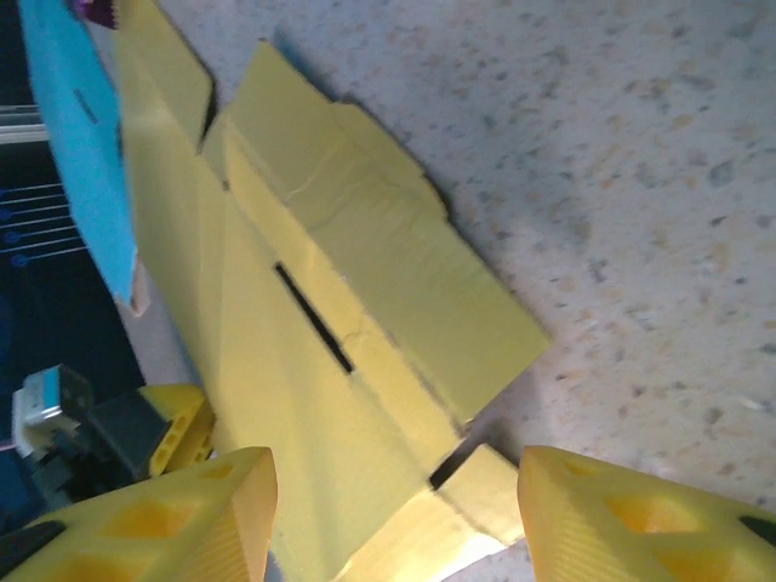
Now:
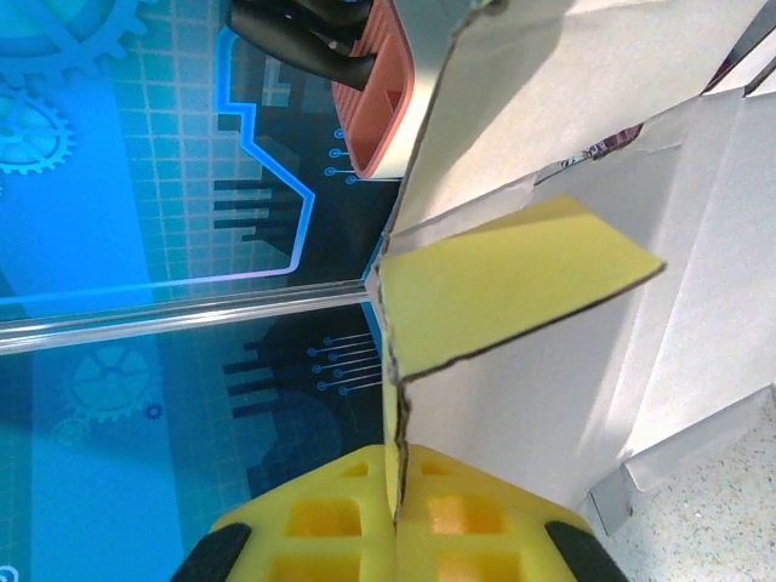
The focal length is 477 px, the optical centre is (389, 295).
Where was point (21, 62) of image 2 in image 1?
out of view
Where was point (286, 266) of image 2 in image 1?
out of view
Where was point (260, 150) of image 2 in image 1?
out of view
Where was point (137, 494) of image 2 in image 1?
out of view
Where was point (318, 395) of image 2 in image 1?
out of view
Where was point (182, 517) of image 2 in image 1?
out of view
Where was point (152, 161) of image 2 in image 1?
out of view
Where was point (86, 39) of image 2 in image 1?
out of view
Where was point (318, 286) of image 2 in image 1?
out of view
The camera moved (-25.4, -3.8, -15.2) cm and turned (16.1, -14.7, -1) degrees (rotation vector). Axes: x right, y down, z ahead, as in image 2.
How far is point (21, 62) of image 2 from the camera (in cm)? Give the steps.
Match in image 1: out of view, so can't triangulate
Depth by eye ~ 46.8 cm
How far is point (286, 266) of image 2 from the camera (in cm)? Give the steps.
Match in image 1: out of view, so can't triangulate
Depth by eye ~ 91.0 cm
